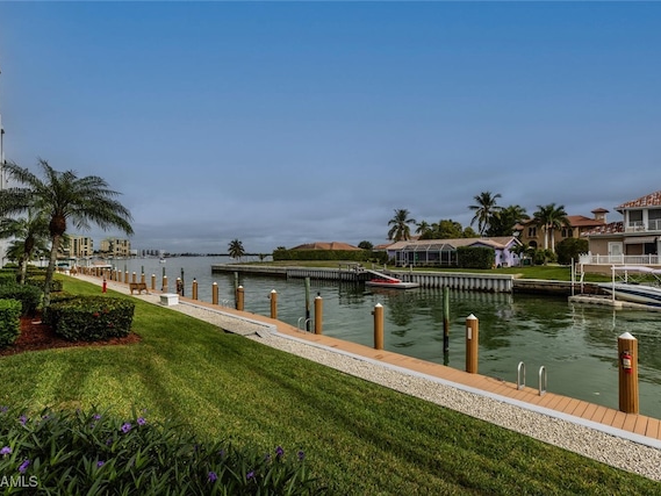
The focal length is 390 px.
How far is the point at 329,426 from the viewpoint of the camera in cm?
555

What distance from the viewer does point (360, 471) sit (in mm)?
4422

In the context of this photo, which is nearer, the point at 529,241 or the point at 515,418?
the point at 515,418

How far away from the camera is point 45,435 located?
317 cm

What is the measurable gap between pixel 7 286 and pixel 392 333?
14908mm

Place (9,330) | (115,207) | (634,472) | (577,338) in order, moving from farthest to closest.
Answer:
1. (577,338)
2. (115,207)
3. (9,330)
4. (634,472)

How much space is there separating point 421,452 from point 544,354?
1132 centimetres

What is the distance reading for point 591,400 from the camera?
946 cm

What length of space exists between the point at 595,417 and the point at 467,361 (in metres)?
3.27

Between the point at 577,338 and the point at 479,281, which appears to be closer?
the point at 577,338

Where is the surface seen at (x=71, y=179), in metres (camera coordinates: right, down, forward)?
(-8.04, -2.13, 12.08)

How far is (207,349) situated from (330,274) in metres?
43.1

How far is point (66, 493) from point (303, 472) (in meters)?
1.45

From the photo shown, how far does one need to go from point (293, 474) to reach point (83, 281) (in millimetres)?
36786

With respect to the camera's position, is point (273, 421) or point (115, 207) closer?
point (273, 421)

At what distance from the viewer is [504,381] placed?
8.89 meters

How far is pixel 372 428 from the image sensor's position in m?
5.61

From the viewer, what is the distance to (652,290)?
944 inches

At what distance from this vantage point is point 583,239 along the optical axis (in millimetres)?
49945

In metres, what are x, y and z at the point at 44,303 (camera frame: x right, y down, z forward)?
(-8.21, 1.60, 11.18)

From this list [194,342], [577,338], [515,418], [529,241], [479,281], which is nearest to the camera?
[515,418]

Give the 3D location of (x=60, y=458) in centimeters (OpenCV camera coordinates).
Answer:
(-189, 148, 273)

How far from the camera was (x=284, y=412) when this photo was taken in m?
5.96
